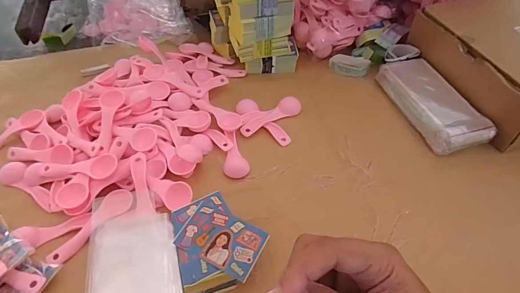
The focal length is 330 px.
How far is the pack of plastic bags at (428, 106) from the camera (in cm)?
52.0
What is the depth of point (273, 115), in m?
0.50
